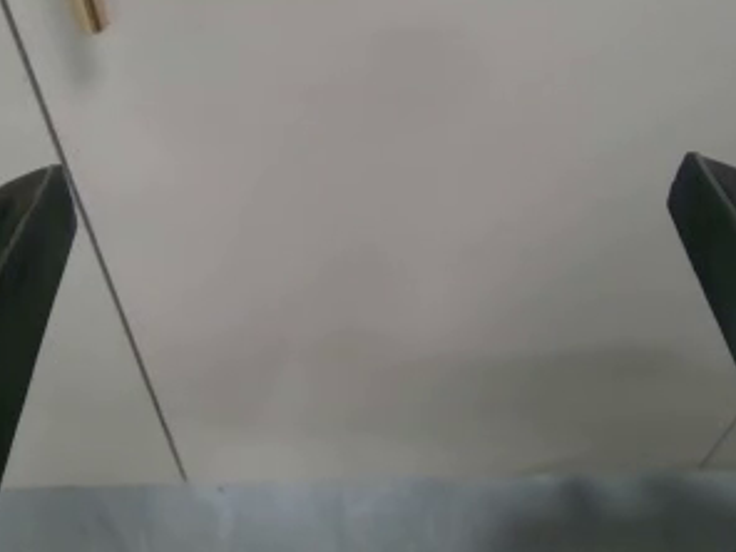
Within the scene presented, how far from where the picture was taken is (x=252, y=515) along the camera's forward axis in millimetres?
785

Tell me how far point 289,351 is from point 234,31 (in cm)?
23.9

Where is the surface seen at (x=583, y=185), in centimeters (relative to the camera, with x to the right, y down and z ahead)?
(9.9, -4.3, 38.2)

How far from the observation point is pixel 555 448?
63.2 cm

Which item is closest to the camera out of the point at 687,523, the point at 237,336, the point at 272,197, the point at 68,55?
the point at 68,55

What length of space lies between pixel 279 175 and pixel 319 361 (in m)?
0.170

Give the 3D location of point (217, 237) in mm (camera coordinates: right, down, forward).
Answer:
(-74, -20, 398)

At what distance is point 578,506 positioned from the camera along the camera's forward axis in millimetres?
791

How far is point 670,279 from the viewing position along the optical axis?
45.1 centimetres

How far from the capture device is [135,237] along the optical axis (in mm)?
394

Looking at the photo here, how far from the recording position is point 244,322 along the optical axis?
46.4 cm

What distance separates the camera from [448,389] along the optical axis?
54.3 cm

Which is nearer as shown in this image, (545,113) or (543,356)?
(545,113)

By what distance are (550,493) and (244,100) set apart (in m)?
0.591

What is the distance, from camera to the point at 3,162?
1.136 feet

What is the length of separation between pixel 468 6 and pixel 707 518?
64.7 cm

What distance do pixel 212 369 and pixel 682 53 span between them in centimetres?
32.2

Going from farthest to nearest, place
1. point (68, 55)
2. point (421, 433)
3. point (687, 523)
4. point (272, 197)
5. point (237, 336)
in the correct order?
point (687, 523)
point (421, 433)
point (237, 336)
point (272, 197)
point (68, 55)

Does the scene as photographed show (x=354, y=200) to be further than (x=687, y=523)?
No

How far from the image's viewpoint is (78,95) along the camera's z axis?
31.8 cm

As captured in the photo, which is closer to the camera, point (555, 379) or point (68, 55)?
point (68, 55)

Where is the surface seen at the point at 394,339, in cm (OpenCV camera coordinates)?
(1.5, 3.6, 48.8)

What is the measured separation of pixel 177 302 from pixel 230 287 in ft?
0.107
